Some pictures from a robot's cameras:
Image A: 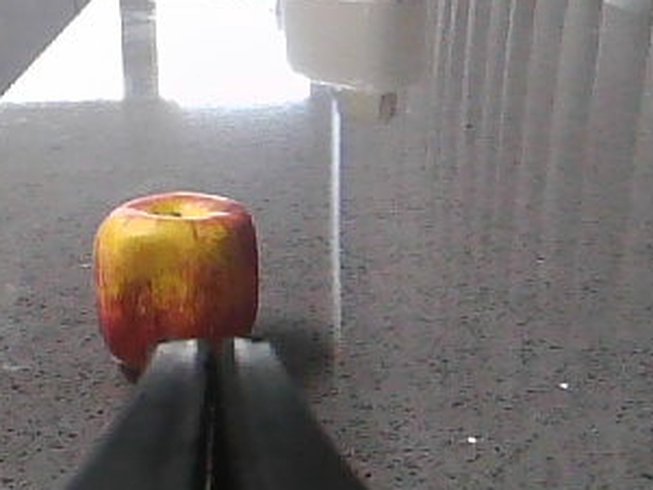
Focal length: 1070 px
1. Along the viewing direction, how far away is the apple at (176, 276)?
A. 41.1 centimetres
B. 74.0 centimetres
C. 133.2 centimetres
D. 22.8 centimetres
A
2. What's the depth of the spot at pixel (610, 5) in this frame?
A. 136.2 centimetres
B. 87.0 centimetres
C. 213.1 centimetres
A
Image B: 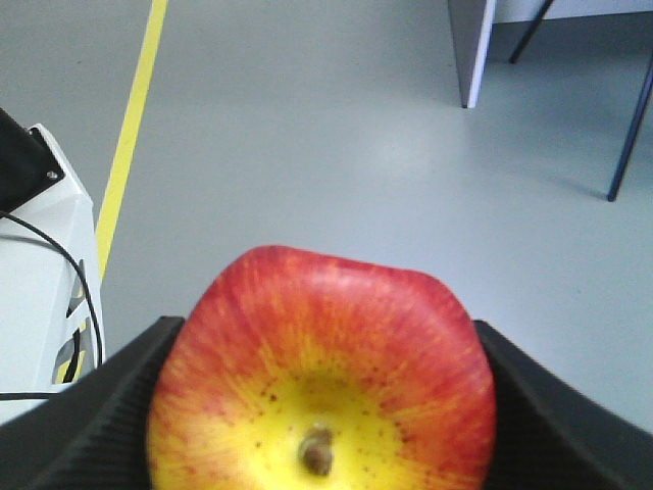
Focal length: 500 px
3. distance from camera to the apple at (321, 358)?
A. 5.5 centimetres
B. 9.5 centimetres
B
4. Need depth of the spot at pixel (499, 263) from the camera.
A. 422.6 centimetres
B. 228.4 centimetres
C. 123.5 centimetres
C
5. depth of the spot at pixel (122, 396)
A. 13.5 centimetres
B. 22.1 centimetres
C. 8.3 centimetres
C
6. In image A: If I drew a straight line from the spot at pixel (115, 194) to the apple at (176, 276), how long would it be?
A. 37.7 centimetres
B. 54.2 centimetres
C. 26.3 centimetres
C
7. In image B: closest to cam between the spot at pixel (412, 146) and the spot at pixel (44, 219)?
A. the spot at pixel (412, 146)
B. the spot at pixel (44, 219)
B
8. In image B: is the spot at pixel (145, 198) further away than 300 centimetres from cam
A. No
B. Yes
A
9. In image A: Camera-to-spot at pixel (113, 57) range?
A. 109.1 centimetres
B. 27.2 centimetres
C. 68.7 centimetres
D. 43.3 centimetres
A
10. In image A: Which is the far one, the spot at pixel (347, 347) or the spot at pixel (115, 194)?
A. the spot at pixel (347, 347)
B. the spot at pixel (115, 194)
B
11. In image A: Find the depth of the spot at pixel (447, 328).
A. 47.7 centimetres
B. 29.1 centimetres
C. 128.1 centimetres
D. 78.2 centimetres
A
